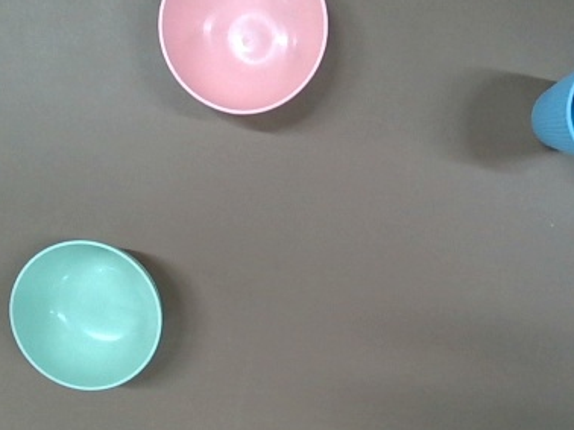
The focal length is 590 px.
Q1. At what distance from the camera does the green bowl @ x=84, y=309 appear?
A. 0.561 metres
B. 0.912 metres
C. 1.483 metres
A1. A

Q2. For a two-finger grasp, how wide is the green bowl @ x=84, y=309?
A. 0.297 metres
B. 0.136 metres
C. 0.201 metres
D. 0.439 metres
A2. B

